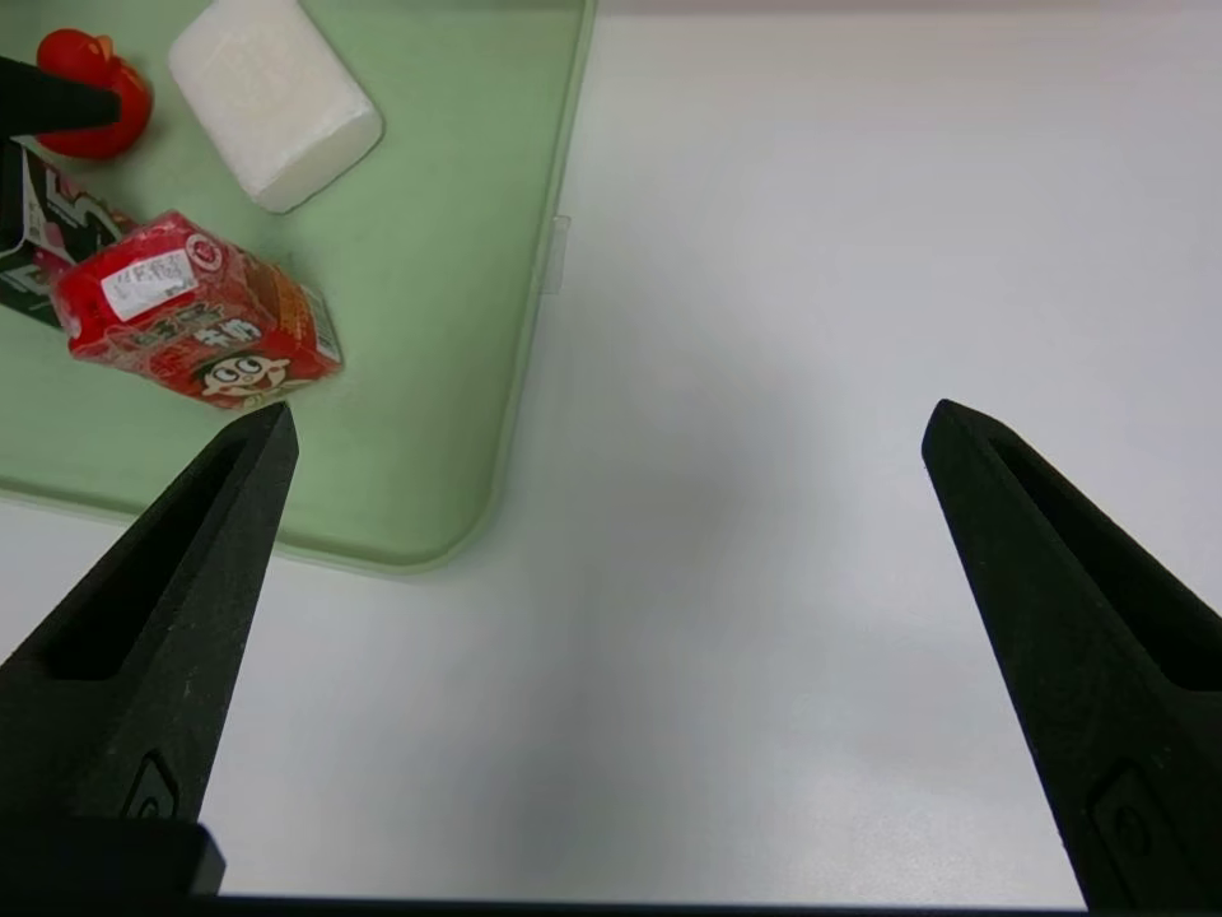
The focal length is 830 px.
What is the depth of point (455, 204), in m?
0.319
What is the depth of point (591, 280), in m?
0.301
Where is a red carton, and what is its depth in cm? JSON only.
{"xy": [181, 313], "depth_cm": 23.9}
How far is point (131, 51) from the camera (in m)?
0.372
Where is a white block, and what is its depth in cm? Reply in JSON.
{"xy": [283, 110], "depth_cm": 31.3}
